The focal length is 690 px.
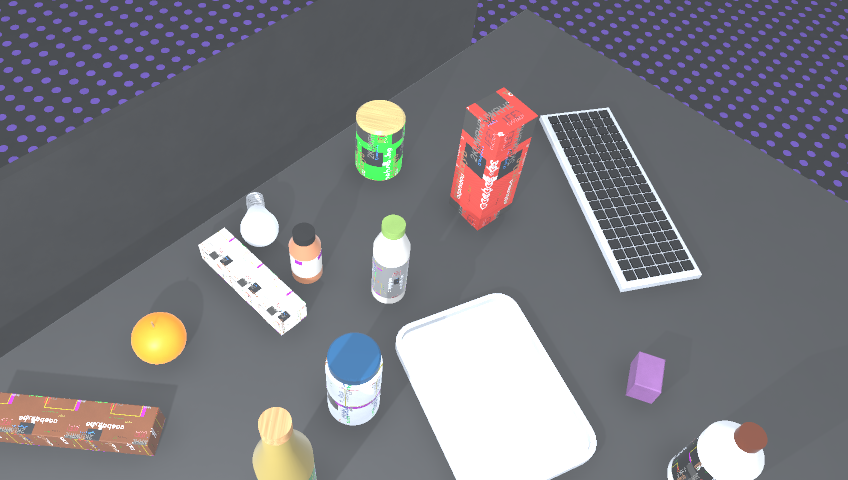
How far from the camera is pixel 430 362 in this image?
91.8 centimetres

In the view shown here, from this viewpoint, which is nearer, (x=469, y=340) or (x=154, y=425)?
(x=154, y=425)

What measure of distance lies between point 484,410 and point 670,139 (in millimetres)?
621

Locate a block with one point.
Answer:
[645,377]

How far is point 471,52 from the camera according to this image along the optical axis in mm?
1301

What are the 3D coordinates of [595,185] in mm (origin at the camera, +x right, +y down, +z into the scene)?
(275, -87, 1109)

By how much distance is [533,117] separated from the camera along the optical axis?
36.11 inches

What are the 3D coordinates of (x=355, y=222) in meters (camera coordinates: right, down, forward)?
(-0.104, -0.026, 1.046)

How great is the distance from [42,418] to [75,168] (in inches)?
13.40

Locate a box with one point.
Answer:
[253, 281]

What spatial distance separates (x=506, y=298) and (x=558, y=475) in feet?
0.811

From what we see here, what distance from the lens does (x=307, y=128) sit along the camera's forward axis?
1.301 meters

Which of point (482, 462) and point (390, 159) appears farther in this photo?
point (390, 159)

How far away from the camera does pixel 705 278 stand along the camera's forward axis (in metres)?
1.041

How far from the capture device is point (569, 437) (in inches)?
34.41

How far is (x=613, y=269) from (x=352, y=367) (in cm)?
45.3

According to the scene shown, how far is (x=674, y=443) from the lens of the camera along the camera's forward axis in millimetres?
885

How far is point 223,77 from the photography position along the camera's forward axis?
1.054 meters
